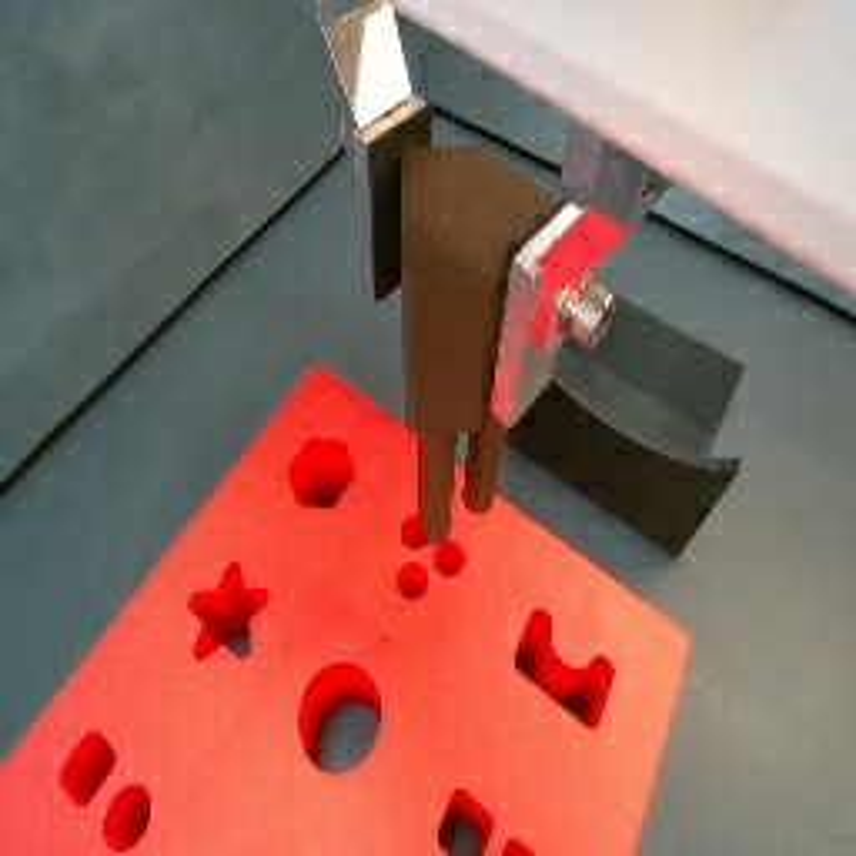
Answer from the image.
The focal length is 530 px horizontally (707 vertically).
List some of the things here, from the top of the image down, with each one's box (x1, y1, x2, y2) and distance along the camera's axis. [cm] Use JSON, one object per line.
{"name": "black curved block", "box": [508, 301, 742, 555], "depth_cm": 35.6}
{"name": "red board with holes", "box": [0, 371, 689, 856], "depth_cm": 23.2}

